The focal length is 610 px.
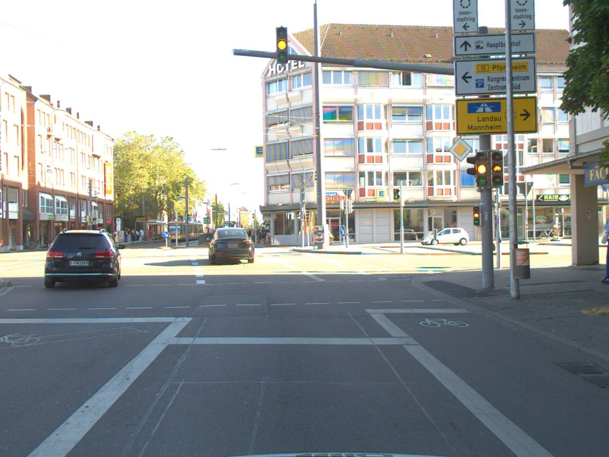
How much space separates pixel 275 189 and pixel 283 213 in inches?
97.2

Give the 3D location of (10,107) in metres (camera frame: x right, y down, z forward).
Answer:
(-31.47, -12.35, 66.13)

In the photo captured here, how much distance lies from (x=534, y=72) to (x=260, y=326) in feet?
31.9

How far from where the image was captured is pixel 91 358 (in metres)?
7.00

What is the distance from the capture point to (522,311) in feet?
34.1

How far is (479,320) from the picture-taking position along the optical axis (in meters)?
10.1

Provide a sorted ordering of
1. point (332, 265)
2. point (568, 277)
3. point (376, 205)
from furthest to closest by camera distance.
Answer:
point (376, 205)
point (332, 265)
point (568, 277)

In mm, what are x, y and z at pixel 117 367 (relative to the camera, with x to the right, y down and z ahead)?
(-1972, 1397, 6521)

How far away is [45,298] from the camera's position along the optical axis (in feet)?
42.5

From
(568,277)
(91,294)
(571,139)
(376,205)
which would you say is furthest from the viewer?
(376,205)

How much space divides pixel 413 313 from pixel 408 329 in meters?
1.82

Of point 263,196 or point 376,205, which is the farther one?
point 263,196

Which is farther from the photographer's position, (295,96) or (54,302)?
(295,96)

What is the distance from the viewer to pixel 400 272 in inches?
794

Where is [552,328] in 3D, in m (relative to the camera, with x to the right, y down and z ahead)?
(3.52, 1.35, 8.70)

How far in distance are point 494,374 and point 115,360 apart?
410cm

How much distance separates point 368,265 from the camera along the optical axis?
23.7 m

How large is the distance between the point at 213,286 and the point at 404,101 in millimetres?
46491

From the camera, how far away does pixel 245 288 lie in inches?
595

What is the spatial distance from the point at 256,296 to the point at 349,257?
15.0 m

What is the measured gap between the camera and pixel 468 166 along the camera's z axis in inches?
2357

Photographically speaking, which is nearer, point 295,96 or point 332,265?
point 332,265

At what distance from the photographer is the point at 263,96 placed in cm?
6190
